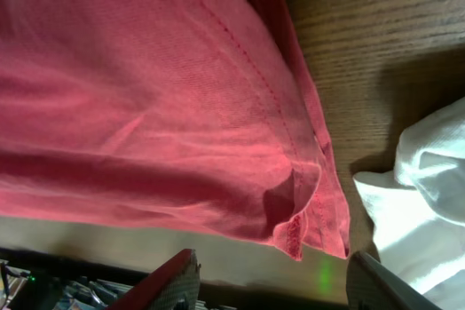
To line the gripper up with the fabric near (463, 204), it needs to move 6 cm right.
